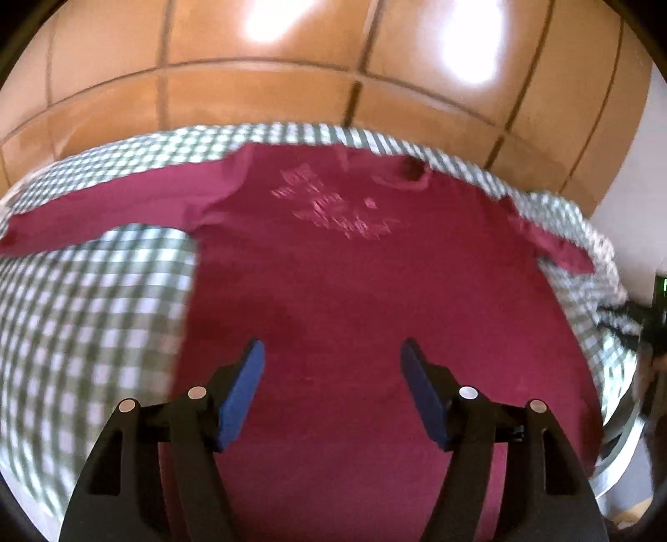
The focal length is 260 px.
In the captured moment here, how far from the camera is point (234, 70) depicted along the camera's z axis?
0.345 meters

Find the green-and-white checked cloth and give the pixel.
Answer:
[84, 313]

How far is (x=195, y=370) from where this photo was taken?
151 mm

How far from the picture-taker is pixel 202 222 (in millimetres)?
236

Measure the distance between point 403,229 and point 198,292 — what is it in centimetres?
21.8

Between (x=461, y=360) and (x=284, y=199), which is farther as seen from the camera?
(x=284, y=199)

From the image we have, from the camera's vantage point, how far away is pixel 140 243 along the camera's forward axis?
0.215 metres

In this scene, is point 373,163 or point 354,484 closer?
point 354,484

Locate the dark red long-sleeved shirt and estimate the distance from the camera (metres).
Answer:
(355, 292), 0.212 metres

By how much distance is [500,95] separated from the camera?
39.9 cm

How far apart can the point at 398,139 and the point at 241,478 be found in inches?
23.75

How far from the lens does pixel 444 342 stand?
0.667 ft

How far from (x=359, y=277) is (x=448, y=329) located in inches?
3.71

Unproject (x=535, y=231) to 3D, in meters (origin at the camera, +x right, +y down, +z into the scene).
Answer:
(0.398, -0.095, 0.383)

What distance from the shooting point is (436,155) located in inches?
19.29

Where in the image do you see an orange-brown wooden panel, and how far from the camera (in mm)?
(291, 83), 390 mm

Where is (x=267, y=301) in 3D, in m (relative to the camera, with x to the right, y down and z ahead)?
(-0.051, 0.016, 0.193)

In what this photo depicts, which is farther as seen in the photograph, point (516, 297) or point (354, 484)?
point (516, 297)

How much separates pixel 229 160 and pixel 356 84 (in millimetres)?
311

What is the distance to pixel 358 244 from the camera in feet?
0.812
